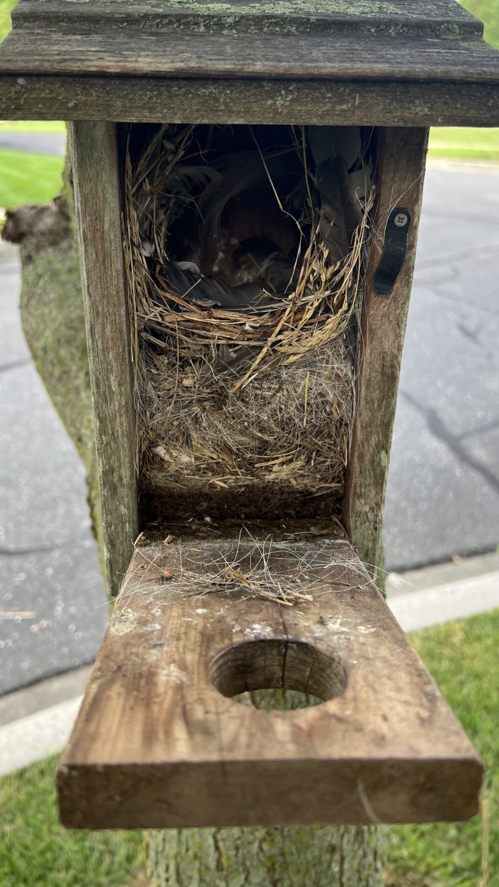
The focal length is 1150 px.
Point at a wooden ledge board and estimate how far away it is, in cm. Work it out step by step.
Location: (253, 750)
Opposite edges: (86, 693), (458, 724)
Span in the image = sqrt((458 - 86)^2 + (724 - 693)^2) = 373 px
Actual span ≈ 13.5 cm
Depth = focal length * actual span / span in the image = 1150 * 13.5 / 373 = 41.6 cm
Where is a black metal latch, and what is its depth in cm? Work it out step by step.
Location: (392, 251)
Opposite edges: (381, 294), (403, 208)
Span in the image = sqrt((403 - 381)^2 + (294 - 208)^2) = 89 px
Actual span ≈ 4.0 cm
Depth = focal length * actual span / span in the image = 1150 * 4.0 / 89 = 51.7 cm
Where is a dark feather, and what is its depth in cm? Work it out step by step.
Location: (214, 290)
Opposite edges: (163, 277), (274, 306)
Span in the image = sqrt((274 - 163)^2 + (306 - 277)^2) = 115 px
Actual span ≈ 5.9 cm
Depth = focal length * actual span / span in the image = 1150 * 5.9 / 115 = 59.0 cm
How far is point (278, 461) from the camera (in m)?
0.57
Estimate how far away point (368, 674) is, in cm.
44.0
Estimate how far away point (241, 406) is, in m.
0.57
